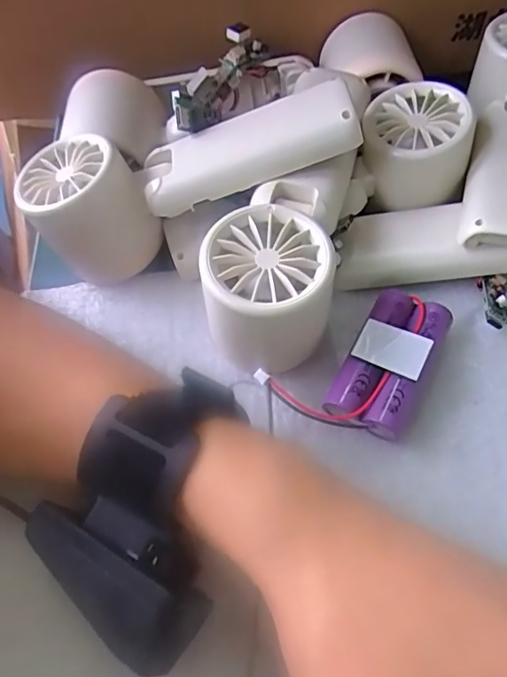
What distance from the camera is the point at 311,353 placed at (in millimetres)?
244

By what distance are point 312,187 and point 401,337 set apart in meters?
0.081

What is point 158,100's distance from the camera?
327mm

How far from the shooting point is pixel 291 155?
9.46 inches

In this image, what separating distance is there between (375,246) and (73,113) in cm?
20.7

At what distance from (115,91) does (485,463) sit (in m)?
0.287

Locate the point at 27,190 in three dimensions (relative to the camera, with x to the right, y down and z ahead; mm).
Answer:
(-108, -70, 258)

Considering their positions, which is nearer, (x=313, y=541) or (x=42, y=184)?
(x=313, y=541)

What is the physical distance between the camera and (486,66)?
0.308 meters

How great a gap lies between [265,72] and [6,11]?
0.495ft

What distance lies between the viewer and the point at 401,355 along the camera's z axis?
22.4 cm

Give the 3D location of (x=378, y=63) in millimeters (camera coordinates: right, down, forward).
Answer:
(69, -150, 293)

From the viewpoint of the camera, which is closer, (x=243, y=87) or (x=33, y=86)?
(x=243, y=87)

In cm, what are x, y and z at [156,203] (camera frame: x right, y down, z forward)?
(-4.7, -6.5, 25.8)

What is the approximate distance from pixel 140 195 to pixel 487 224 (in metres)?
0.164

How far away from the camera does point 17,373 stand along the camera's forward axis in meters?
0.187

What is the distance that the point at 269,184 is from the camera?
248 millimetres

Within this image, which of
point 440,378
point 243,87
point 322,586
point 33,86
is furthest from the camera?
point 33,86

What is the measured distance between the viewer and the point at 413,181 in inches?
10.54

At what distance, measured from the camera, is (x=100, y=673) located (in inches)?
7.28

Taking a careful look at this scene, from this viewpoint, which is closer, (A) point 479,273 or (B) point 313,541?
(B) point 313,541

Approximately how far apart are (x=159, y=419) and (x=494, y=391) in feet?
0.511

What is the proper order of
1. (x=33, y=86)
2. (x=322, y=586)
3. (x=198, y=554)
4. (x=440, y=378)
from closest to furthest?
(x=322, y=586)
(x=198, y=554)
(x=440, y=378)
(x=33, y=86)
